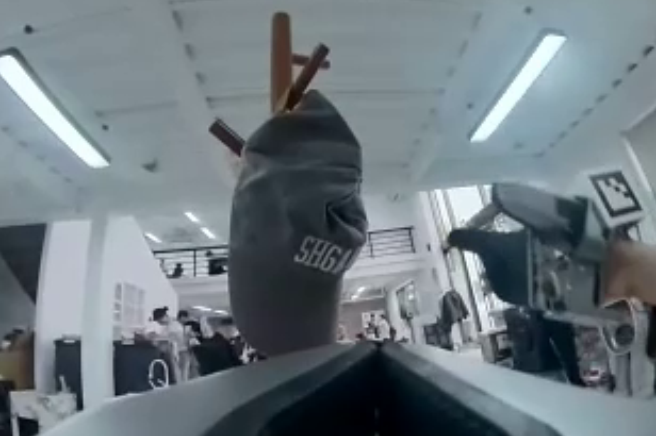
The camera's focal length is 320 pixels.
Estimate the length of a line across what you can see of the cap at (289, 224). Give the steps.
Physical span: about 12.1 cm
Endpoints: (231, 224), (367, 224)
Span in pixels = 367 - 231 = 136 px
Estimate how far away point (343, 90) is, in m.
2.35
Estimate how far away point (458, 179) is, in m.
3.63
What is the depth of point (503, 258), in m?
0.34
